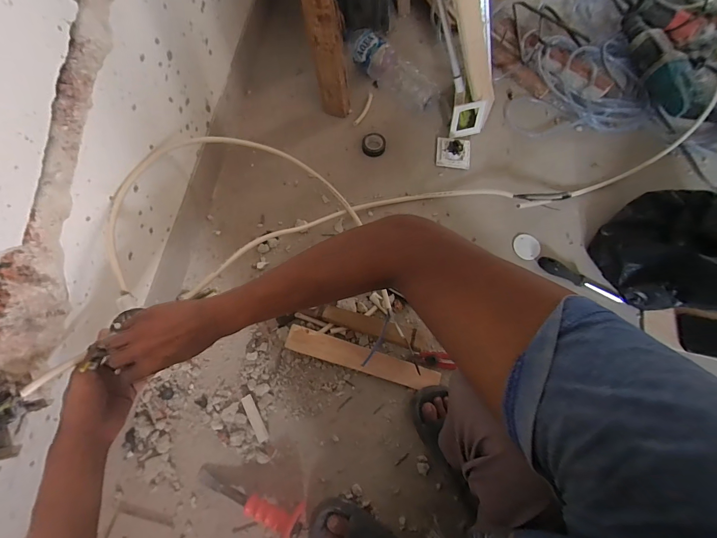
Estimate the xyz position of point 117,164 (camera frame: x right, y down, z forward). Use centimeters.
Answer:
(-35.0, -15.2, 49.9)

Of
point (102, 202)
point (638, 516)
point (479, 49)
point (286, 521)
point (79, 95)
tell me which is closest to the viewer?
point (638, 516)

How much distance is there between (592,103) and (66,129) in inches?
40.78

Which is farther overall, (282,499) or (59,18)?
(282,499)

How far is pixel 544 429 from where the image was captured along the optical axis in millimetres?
192

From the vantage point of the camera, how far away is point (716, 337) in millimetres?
670

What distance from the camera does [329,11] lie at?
67.4cm

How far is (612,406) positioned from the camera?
0.564 ft

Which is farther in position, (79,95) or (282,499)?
(282,499)

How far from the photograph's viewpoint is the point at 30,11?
0.36 metres

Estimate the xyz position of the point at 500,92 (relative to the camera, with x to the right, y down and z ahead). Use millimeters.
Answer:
(372, -462, 900)

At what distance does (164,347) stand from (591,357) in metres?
0.41

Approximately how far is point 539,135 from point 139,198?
883 millimetres

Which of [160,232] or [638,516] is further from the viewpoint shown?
[160,232]

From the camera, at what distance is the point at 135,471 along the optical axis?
0.62 m

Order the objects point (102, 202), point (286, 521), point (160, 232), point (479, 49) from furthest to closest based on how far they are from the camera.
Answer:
point (479, 49) > point (160, 232) > point (286, 521) > point (102, 202)

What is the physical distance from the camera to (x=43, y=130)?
38.7 cm

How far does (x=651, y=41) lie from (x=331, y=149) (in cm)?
81.3

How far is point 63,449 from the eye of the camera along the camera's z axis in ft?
1.17

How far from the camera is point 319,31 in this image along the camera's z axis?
0.70 meters

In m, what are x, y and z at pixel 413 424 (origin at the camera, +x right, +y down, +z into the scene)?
(0.103, 0.293, 0.650)

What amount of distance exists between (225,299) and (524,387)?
322 mm

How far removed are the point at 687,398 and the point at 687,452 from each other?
0.03 metres
